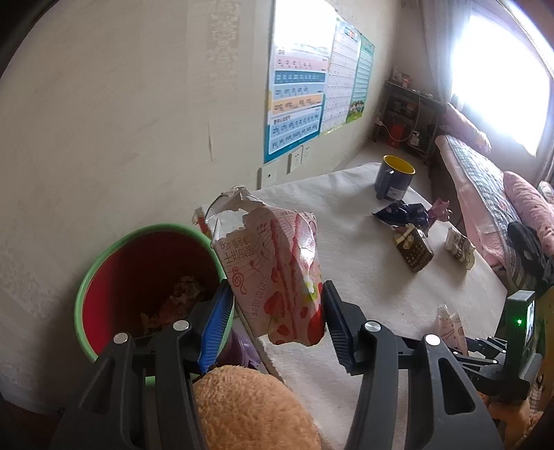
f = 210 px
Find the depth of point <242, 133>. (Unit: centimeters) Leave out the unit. 47.8
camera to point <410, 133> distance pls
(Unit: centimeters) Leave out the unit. 178.9
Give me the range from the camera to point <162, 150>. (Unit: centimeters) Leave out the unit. 32.2
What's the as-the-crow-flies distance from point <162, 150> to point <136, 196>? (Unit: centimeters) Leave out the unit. 9.5
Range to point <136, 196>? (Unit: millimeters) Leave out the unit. 317
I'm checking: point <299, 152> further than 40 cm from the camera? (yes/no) yes
